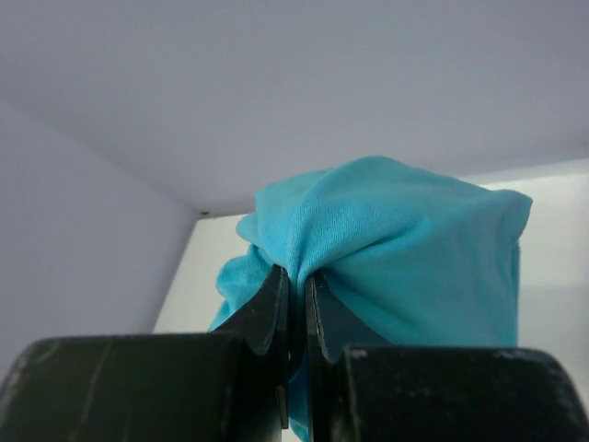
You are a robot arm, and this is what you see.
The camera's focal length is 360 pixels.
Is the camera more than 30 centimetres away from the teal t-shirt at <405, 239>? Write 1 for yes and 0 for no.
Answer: 0
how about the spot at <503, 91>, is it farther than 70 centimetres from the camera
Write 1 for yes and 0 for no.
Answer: 0
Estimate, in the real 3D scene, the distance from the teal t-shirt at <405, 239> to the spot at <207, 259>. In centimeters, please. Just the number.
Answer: 82.5
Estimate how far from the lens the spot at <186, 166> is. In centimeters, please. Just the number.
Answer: 81.4
